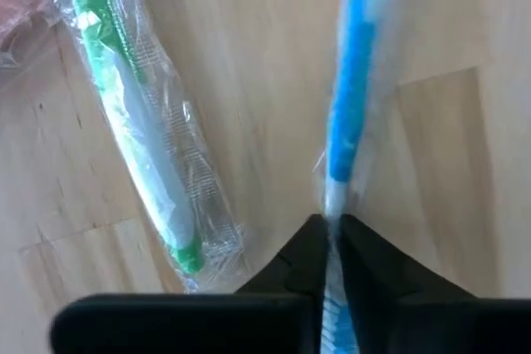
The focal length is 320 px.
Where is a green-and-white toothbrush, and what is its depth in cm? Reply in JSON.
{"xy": [144, 147], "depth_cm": 9.1}
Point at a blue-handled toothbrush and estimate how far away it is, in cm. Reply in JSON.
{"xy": [352, 98], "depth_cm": 9.9}
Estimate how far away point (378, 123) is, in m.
0.10
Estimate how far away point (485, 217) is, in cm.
10.5
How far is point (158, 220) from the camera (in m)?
0.09
